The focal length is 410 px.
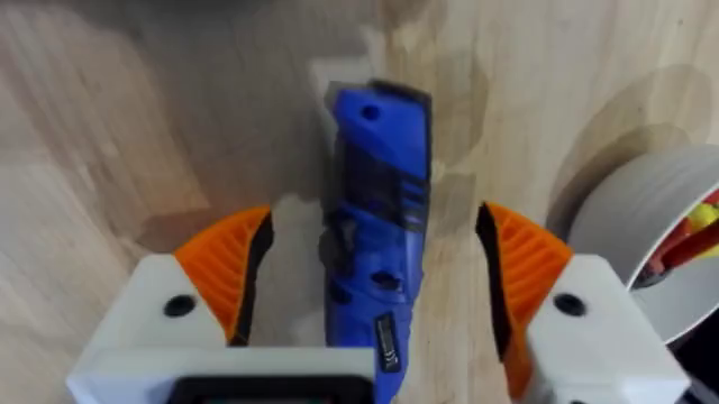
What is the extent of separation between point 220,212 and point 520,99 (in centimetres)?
17.0

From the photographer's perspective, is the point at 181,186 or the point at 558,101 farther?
the point at 558,101

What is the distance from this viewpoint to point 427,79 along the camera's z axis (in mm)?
200

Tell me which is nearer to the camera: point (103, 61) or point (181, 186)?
point (103, 61)

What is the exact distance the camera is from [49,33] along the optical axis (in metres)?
0.136

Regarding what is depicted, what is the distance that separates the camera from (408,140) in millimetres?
160

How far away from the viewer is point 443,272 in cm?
28.0

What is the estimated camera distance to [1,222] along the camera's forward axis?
159mm

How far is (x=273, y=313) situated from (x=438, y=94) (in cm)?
15.2

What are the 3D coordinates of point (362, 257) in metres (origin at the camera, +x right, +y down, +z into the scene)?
(-0.001, 0.027, 0.183)

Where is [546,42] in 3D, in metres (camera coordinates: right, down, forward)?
(0.096, -0.081, 0.217)

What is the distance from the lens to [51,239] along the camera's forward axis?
169 millimetres

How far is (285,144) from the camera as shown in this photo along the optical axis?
0.188m

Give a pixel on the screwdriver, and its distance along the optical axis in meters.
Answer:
(376, 213), 0.172 meters

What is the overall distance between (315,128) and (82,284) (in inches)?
4.95

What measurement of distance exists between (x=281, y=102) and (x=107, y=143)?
2.74 inches

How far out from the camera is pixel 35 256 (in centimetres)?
17.0

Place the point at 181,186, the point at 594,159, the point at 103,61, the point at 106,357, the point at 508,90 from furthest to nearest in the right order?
1. the point at 594,159
2. the point at 508,90
3. the point at 181,186
4. the point at 103,61
5. the point at 106,357
